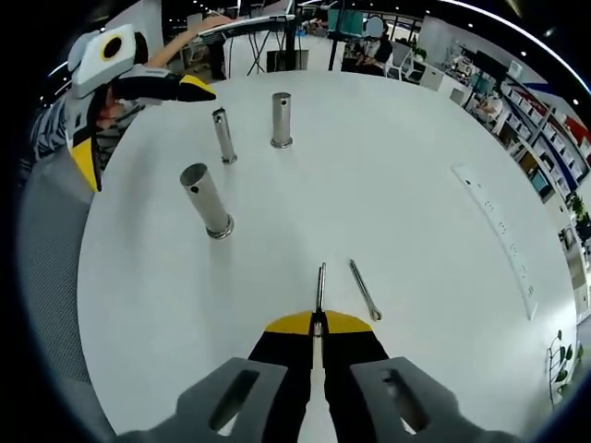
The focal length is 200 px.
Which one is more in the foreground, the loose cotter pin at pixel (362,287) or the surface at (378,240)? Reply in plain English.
Pretty sure it's the loose cotter pin at pixel (362,287).
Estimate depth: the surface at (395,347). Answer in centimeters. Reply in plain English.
I'd say 12.3 cm.
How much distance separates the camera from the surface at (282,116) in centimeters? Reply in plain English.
Around 18.6 cm.
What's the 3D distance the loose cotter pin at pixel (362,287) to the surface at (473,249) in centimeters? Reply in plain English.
Close to 16.6 cm.
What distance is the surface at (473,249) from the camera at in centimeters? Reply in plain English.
I'd estimate 17.6 cm.
